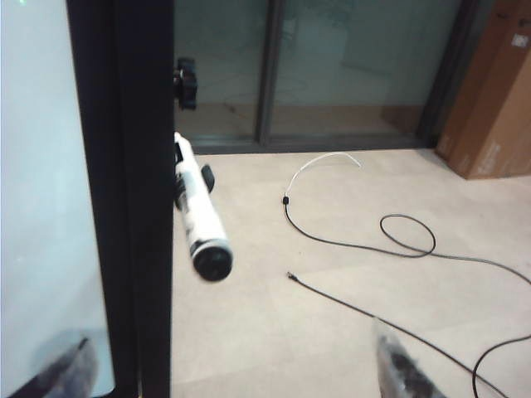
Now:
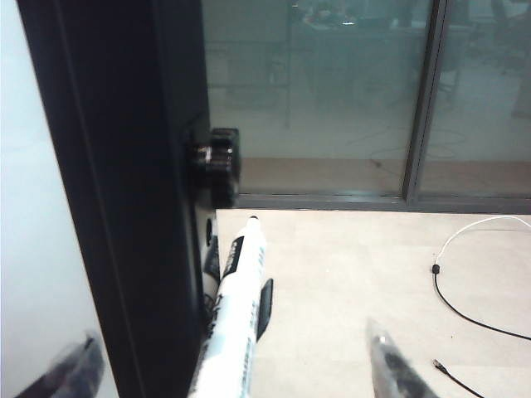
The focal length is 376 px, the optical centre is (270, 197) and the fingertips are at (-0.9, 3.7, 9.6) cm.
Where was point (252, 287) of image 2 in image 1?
[197, 168]
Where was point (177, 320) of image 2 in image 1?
[162, 183]
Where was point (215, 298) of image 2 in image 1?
[175, 176]
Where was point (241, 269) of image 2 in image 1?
[185, 158]
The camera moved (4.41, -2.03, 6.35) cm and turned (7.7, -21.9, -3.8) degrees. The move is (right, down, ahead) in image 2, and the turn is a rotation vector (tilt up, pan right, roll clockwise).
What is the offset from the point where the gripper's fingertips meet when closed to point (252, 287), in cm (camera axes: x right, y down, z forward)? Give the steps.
In image 1: (197, 168)
Lens distortion: small
Without the rotation = (197, 168) rotated by (-7.7, 21.9, 3.8) degrees = (343, 219)
Disparity in x = 343 - 252 = 91 px
Pixels from centre = 343 - 270 = 73 px
Depth = (focal length * move right - pixels from centre * move ahead) / disparity = (376 * 4.41 - 73 * 6.35) / 91 = (1658.16 - 463.55) / 91 = 1194.61 / 91 = 13.1 cm
Right of the camera = (x - centre x) * depth / focal length = (252 - 270) * 13.1 / 376 = -0.6 cm
Down from the camera = (y - centre y) * depth / focal length = (287 - 197) * 13.1 / 376 = 3.1 cm
Offset = (right, down, depth) - fingertips = (-0.6, 3.1, 13.1) - (-0.9, 3.7, 9.6) = (0.3, -0.6, 3.5) cm
Would closing now pinch that exact spot? no
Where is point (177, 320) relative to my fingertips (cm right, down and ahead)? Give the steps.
In image 1: (162, 183)
Lens distortion: small
Without the rotation = (162, 183) rotated by (-7.7, 21.9, 3.8) degrees = (308, 232)
Disparity in x = 308 - 177 = 131 px
Pixels from centre = 308 - 270 = 38 px
Depth = (focal length * move right - pixels from centre * move ahead) / disparity = (376 * 4.41 - 38 * 6.35) / 131 = (1658.16 - 241.3) / 131 = 1416.86 / 131 = 10.8 cm
Right of the camera = (x - centre x) * depth / focal length = (177 - 270) * 10.8 / 376 = -2.7 cm
Down from the camera = (y - centre y) * depth / focal length = (320 - 197) * 10.8 / 376 = 3.5 cm
Offset = (right, down, depth) - fingertips = (-2.7, 3.5, 10.8) - (-0.9, 3.7, 9.6) = (-1.8, -0.2, 1.2) cm
Would closing now pinch that exact spot? maybe
